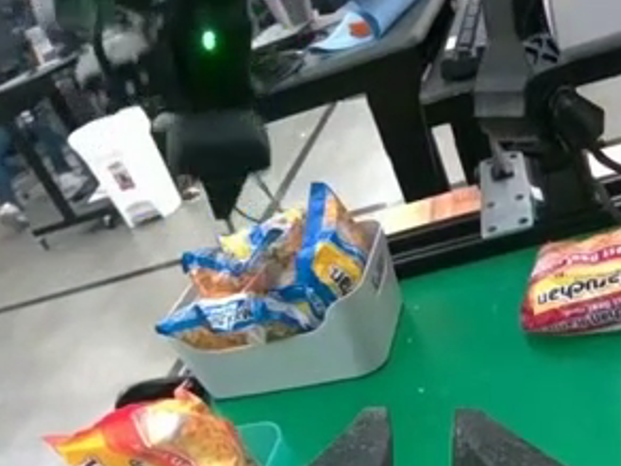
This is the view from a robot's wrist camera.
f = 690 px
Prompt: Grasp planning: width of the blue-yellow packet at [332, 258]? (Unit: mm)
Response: around 55 mm

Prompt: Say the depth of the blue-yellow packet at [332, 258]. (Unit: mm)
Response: around 528 mm

